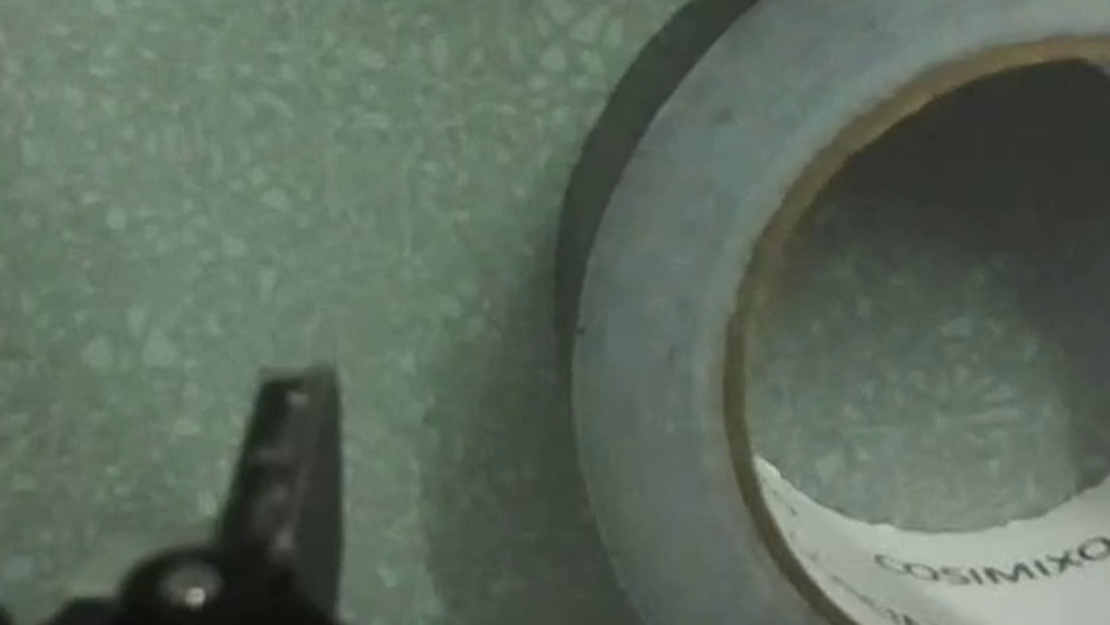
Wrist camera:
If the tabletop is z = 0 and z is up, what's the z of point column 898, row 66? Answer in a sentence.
Relative to the tabletop, the height of point column 898, row 66 is 6.1 centimeters.
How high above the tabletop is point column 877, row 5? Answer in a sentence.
Measured up from the tabletop, point column 877, row 5 is at 6.0 centimeters.
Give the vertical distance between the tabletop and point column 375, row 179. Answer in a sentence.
Relative to the tabletop, the height of point column 375, row 179 is 0.0 centimeters.
